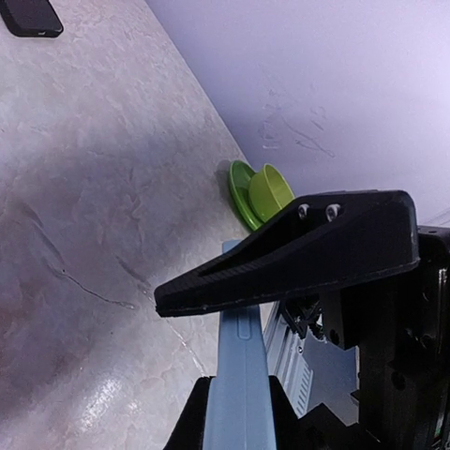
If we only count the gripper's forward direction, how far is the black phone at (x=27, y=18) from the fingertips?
25.4 centimeters
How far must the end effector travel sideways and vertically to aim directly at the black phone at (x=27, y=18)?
20.9 centimeters to the left and 16.9 centimeters up
